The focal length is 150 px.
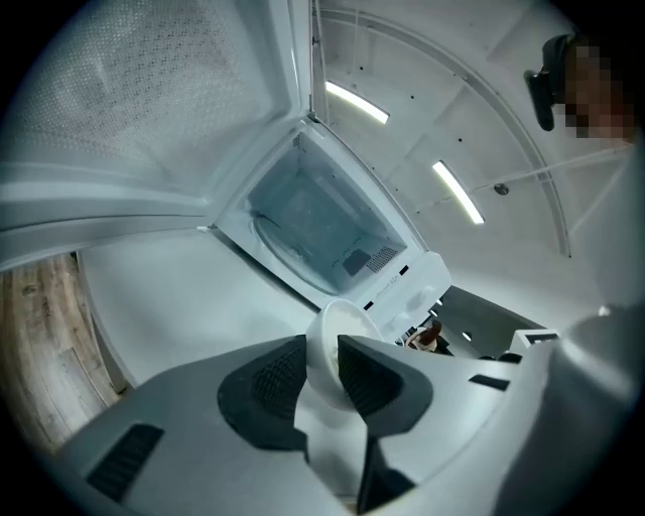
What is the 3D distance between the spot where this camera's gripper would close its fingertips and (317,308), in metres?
0.21

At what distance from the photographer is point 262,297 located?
0.21 metres

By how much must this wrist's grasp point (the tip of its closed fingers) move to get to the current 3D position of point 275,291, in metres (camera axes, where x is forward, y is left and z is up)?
(0.136, 0.084, -0.001)

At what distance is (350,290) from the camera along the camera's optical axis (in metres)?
0.32

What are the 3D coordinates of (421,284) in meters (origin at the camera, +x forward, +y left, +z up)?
(0.255, -0.192, -0.048)

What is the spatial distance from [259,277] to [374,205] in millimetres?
227

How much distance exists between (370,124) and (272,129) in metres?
4.26

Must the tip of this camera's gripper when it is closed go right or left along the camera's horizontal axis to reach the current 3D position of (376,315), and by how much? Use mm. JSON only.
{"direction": "right", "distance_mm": 101}

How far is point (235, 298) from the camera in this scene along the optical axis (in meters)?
0.17

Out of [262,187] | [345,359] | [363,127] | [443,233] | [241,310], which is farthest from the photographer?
[443,233]

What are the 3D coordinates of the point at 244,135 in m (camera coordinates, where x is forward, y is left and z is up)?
(0.129, 0.084, 0.137)

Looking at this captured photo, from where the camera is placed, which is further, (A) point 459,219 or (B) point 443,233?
(B) point 443,233

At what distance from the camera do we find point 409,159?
2913 mm

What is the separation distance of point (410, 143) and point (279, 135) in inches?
152.28

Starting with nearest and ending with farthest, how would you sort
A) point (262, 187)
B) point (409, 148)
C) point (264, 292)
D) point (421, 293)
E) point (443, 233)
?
point (264, 292)
point (421, 293)
point (262, 187)
point (409, 148)
point (443, 233)

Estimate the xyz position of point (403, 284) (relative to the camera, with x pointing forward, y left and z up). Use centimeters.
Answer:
(26.8, -16.0, -4.9)

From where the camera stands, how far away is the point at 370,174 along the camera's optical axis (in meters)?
0.22

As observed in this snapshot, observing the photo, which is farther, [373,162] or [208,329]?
[373,162]

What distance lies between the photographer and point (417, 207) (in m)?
4.04

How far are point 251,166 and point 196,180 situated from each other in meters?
0.08

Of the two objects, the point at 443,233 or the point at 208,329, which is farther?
the point at 443,233

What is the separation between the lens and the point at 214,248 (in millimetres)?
203

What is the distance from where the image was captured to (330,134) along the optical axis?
19.2 cm

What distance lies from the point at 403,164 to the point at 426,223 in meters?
2.04

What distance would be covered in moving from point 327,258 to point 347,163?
0.32 m

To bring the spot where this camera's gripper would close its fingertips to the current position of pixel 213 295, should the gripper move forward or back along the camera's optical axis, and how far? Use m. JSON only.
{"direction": "forward", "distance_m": 0.032}

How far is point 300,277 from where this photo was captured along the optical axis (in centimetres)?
24.4
